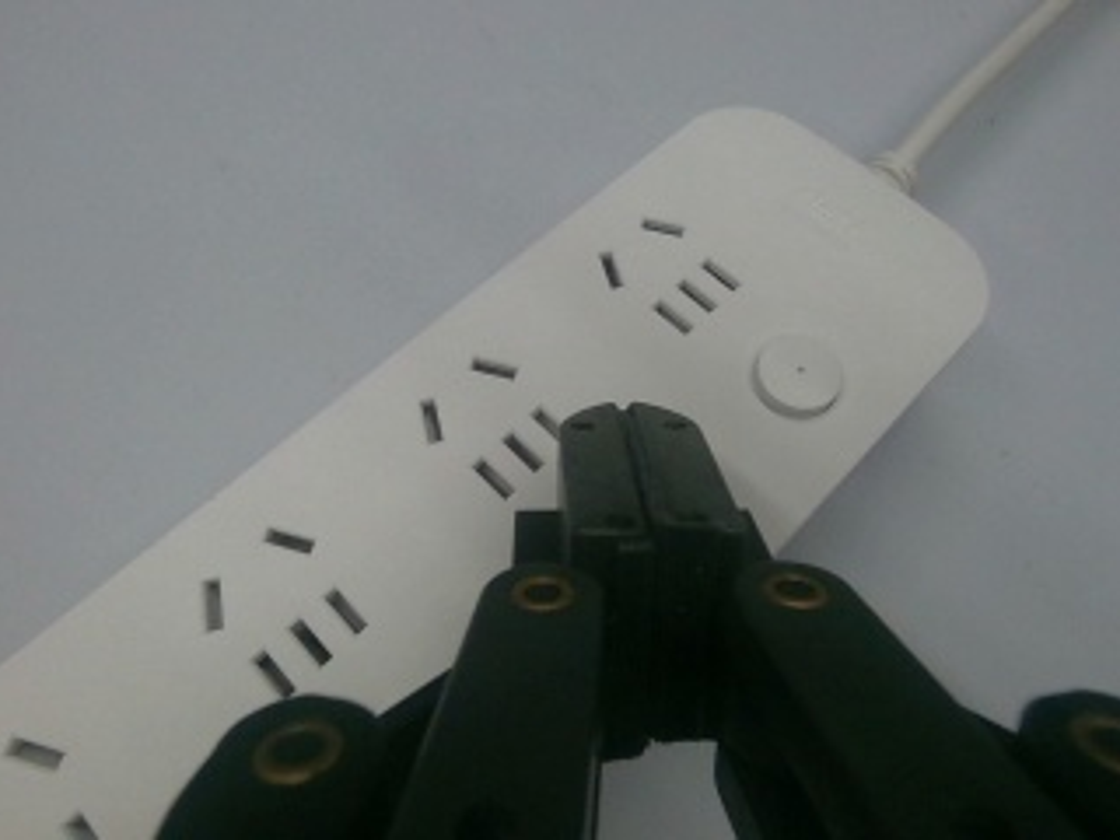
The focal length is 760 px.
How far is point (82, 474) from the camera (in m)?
0.151
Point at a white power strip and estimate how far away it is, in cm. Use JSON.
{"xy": [750, 292], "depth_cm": 13.3}
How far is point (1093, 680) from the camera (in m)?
0.137
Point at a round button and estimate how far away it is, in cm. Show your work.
Location: (796, 365)
Edge pixels: (754, 376), (841, 376)
Size in pixels = 841 - 754 = 87 px
Real size ~ 1.4 cm
Depth = focal length * real size / size in pixels = 760 * 1.4 / 87 = 12.2 cm
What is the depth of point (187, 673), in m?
0.106
